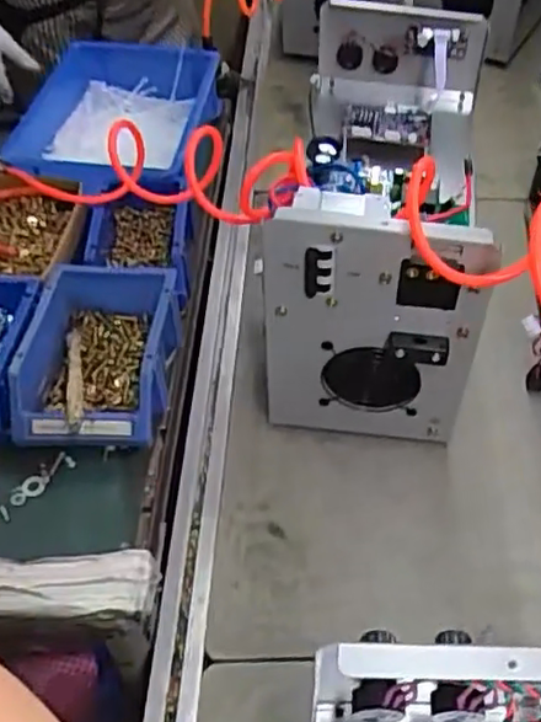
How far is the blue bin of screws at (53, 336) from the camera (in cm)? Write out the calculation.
Endpoints: (93, 266), (93, 445)
True size ~ 17.3 cm
Size in pixels = 445 - 266 = 179 px
Focal length ~ 740 px
Distance = focal length * true size / size in pixels = 740 * 17.3 / 179 = 71.5 cm
